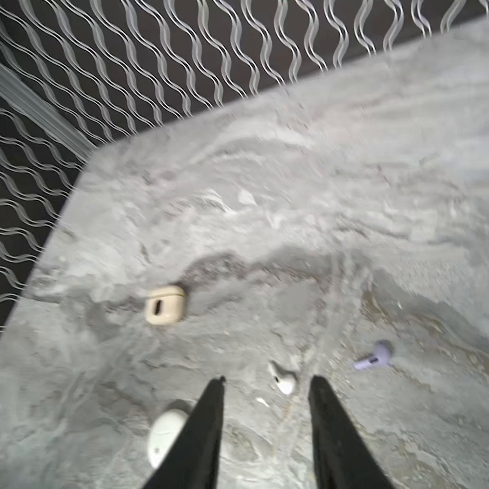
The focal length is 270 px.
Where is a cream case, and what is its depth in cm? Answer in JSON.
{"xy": [165, 306], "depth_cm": 34.1}
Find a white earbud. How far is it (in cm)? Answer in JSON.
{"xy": [283, 379], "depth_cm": 26.0}
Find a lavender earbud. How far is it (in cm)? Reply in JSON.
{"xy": [377, 357], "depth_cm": 24.1}
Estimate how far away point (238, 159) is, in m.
0.448
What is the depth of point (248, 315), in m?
0.317
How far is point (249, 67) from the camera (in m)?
0.516
